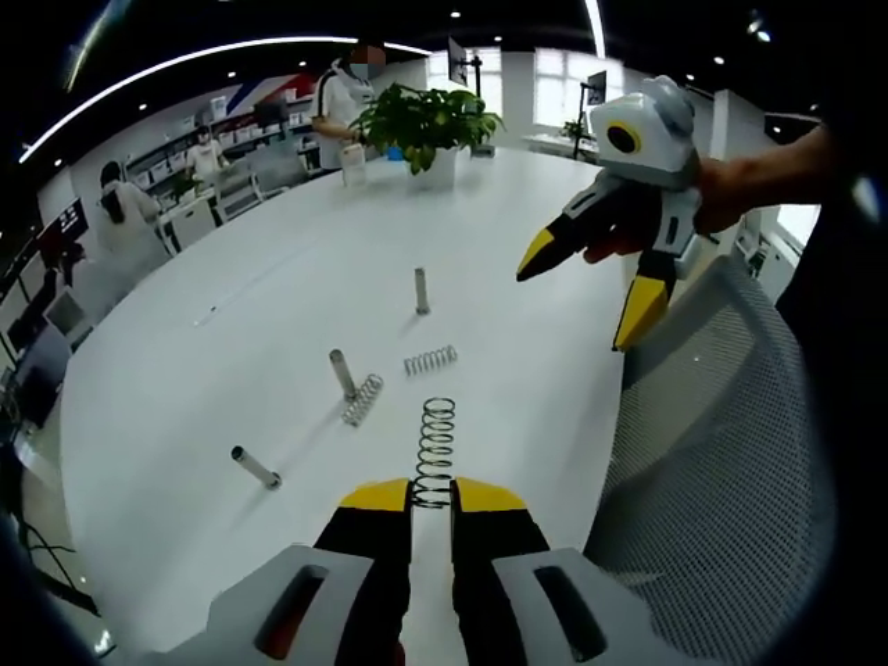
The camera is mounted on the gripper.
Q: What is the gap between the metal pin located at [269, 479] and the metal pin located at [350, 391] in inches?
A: 3.8
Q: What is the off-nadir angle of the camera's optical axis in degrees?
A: 47
